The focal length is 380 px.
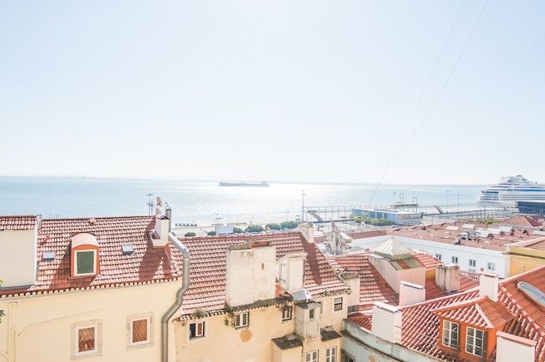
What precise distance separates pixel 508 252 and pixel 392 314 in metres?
17.7

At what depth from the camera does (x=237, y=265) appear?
1374 cm

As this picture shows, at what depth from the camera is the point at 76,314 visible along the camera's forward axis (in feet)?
36.9

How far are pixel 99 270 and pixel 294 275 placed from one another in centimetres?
726

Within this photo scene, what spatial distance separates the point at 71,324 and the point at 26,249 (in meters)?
2.61

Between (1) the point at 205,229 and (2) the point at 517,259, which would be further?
(1) the point at 205,229

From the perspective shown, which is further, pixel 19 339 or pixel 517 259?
pixel 517 259

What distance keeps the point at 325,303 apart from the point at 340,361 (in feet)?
8.29

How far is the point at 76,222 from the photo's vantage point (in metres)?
13.6

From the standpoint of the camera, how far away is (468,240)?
42.7 m

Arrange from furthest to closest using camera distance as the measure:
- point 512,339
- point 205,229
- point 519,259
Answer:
point 205,229
point 519,259
point 512,339

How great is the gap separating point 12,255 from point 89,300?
2.51 metres

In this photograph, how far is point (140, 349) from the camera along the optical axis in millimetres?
12150

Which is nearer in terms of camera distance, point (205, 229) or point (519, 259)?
point (519, 259)

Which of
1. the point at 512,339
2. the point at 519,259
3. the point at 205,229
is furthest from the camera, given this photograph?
the point at 205,229

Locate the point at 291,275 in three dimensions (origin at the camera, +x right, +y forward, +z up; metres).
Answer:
(0.74, 15.14, -3.83)

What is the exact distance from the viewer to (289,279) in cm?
1509

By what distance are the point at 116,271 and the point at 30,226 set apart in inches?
114

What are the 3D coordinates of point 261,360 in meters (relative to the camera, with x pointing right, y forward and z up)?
(-0.43, 14.34, -6.92)

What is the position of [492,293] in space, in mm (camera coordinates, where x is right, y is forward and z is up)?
(7459, 13148, -3871)

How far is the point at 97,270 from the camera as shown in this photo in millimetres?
11942

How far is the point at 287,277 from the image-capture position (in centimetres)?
1517

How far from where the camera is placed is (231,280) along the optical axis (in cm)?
1361
